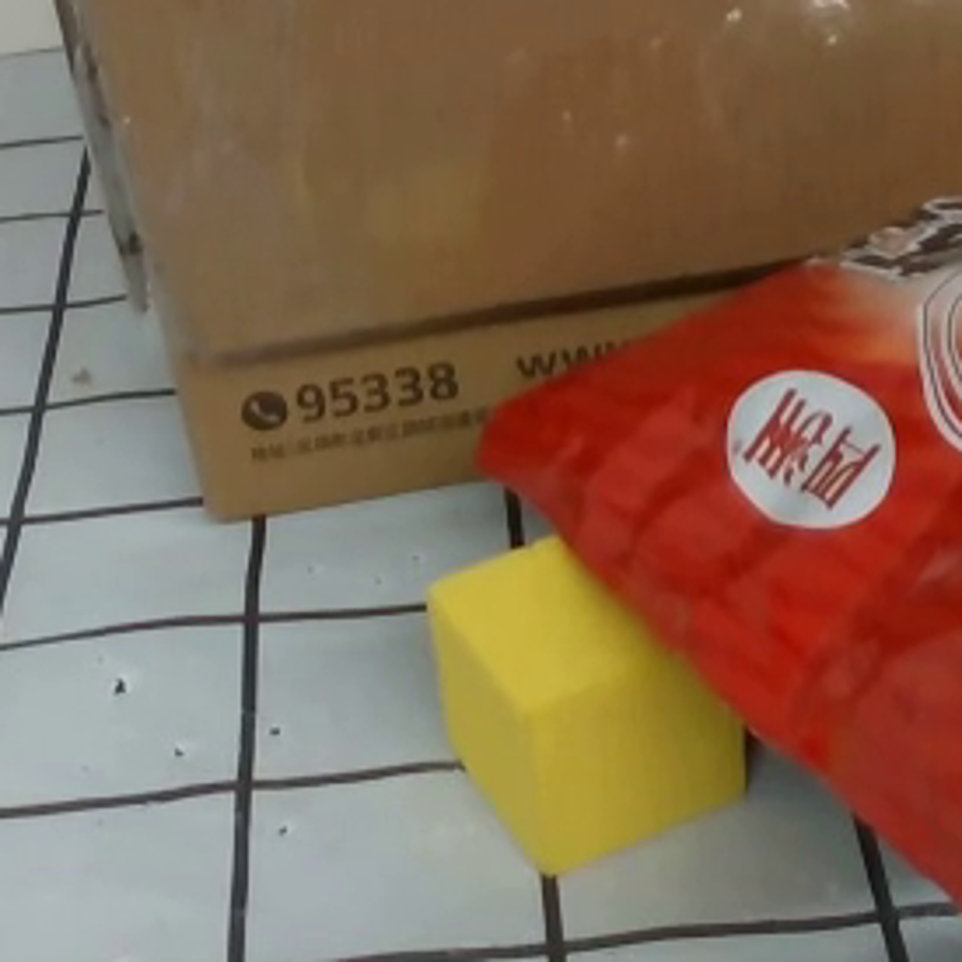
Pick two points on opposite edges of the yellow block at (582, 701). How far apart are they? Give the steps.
True span ≈ 5.0 cm
Edge pixels: (517, 549), (643, 842)
Span in pixels = sqrt((643 - 517)^2 + (842 - 549)^2) = 319 px
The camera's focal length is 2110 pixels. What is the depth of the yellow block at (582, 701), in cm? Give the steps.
Depth = focal length * true span / span in pixels = 2110 * 5.0 / 319 = 33.1 cm
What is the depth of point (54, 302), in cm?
49.8
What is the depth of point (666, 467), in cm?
30.1
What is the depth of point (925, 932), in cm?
31.4
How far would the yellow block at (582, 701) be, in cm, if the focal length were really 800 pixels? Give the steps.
Depth = focal length * true span / span in pixels = 800 * 5.0 / 319 = 12.5 cm
